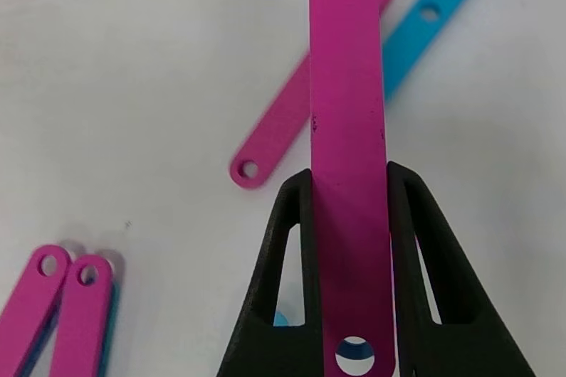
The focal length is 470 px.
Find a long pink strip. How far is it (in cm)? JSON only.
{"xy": [73, 366], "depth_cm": 19.2}
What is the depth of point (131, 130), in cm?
22.6
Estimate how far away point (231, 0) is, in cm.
23.5
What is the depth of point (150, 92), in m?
0.229
